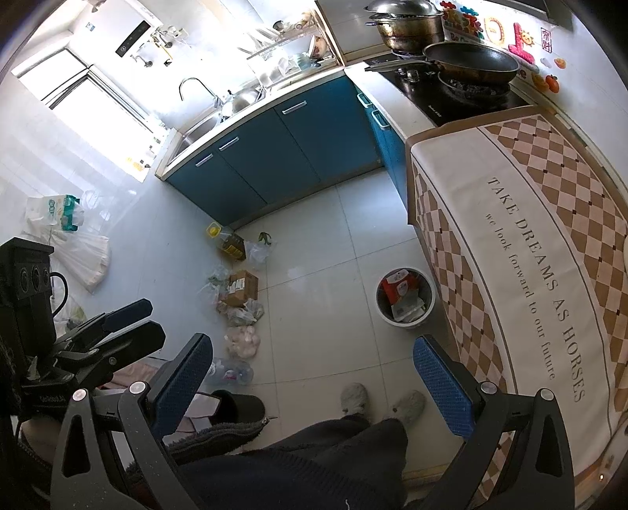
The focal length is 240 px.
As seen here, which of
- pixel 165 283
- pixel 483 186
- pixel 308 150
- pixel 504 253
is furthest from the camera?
pixel 308 150

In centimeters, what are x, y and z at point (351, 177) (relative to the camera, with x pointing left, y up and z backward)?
(-26.2, 59.8, -153.1)

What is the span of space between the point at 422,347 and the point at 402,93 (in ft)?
2.72

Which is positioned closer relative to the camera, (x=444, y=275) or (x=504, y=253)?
(x=504, y=253)

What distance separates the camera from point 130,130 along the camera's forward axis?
40.53 inches

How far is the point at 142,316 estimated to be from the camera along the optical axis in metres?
0.20

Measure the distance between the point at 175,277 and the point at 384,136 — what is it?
4.190 ft

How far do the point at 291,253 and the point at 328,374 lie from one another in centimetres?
76.7

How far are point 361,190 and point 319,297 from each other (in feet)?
2.41

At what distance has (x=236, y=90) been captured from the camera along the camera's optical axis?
1.15 metres

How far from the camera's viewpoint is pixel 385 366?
40.79 inches

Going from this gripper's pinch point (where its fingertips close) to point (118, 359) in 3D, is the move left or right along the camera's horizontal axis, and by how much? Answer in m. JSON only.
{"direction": "left", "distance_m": 0.115}

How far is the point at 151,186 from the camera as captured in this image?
45.41 inches

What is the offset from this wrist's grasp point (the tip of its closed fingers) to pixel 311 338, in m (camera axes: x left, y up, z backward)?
(0.001, -0.345, -1.116)

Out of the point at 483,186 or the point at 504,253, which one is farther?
the point at 483,186

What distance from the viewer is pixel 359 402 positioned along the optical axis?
3.161ft

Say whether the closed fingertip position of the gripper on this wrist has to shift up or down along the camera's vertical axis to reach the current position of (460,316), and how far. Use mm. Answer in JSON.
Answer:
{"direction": "down", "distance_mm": 82}

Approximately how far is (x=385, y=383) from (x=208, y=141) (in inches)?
60.10

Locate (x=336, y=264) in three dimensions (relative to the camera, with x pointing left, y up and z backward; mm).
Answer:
(-139, 11, -1358)

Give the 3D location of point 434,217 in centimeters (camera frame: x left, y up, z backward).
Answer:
(-28.6, 11.3, -50.6)

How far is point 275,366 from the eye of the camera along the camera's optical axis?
1.26 metres

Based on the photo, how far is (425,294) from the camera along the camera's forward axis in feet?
3.01

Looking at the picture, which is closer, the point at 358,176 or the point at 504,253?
the point at 504,253

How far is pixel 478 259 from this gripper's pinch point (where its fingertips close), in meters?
0.37

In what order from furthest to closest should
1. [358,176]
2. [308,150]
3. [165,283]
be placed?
[358,176] → [308,150] → [165,283]

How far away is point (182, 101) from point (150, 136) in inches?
12.59

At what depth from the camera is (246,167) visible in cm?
132.6
